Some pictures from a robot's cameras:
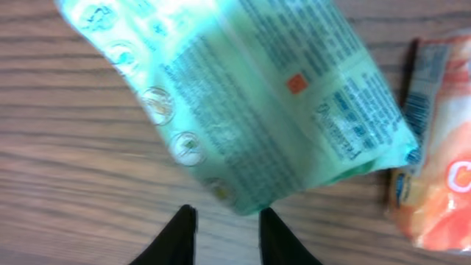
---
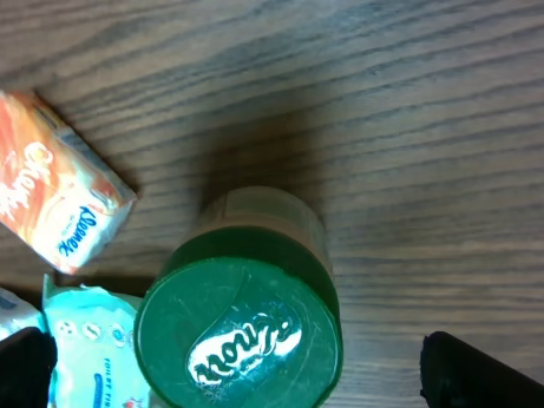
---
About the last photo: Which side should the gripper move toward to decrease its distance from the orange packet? Left
